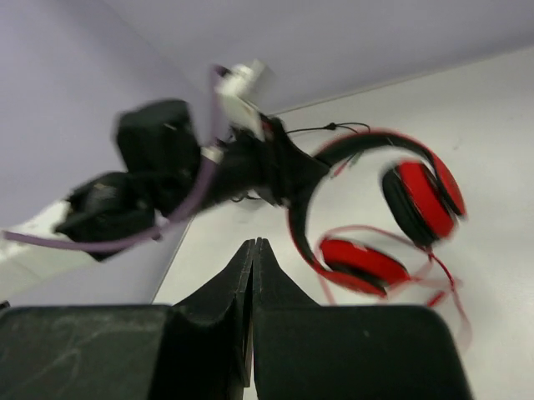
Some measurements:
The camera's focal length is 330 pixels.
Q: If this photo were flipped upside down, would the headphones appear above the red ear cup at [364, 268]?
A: no
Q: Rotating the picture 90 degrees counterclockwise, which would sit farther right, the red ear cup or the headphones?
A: the red ear cup
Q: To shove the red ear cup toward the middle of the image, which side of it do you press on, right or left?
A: right
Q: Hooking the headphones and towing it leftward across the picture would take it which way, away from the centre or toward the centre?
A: toward the centre
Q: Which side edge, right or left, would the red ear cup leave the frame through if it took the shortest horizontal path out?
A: right
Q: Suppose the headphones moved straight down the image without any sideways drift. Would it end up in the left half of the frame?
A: no
